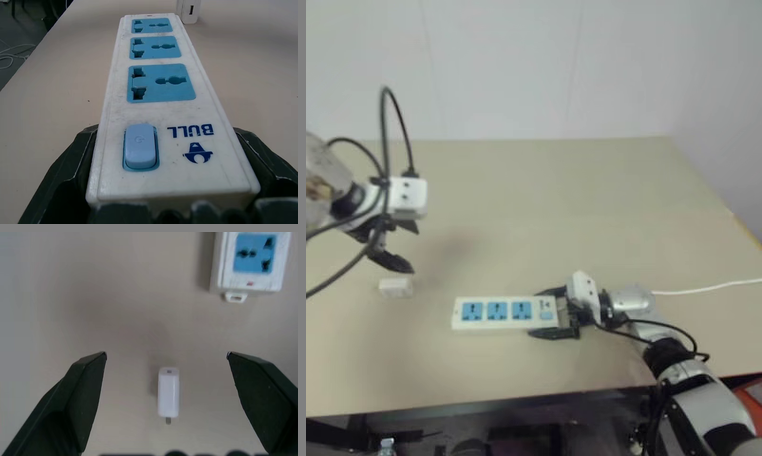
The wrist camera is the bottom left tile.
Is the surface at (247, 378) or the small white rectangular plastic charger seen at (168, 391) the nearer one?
The surface at (247, 378)
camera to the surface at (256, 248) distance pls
About 15.3 centimetres
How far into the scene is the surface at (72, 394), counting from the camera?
About 6.2 centimetres
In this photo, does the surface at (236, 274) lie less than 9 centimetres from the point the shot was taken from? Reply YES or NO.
NO
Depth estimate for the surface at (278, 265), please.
About 15.2 centimetres
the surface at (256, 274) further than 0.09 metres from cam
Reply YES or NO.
YES
